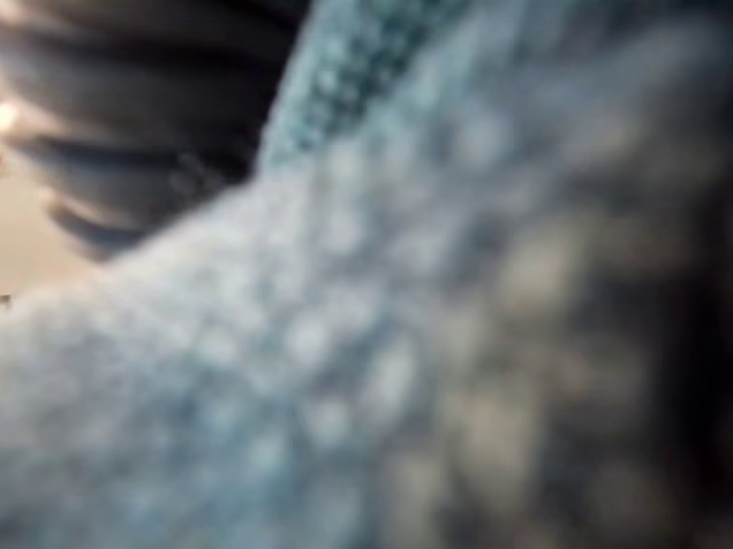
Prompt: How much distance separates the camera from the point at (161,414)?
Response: 2.8 inches

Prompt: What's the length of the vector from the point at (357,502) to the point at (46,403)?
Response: 2.8 inches

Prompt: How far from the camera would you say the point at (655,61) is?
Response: 2.0 inches

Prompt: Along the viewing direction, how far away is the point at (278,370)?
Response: 3.0 inches

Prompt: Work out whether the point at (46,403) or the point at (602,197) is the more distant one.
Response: The point at (46,403)

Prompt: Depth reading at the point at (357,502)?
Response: 2.3 inches

